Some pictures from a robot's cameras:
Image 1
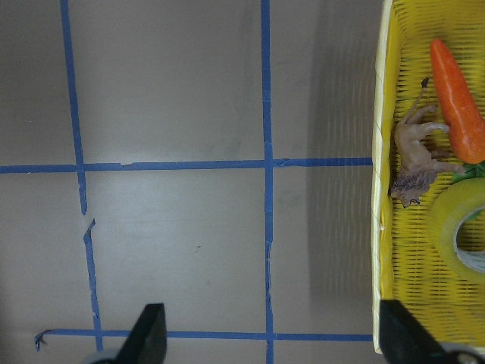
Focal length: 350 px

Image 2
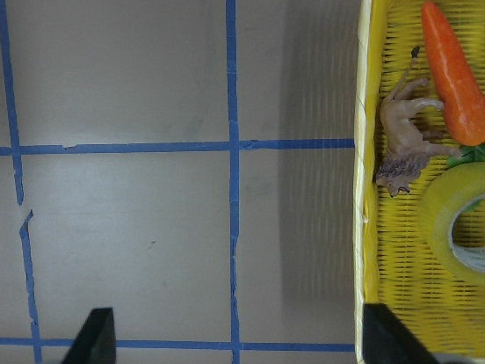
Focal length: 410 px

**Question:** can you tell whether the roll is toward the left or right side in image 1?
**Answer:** Right.

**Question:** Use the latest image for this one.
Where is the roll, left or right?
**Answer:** Right.

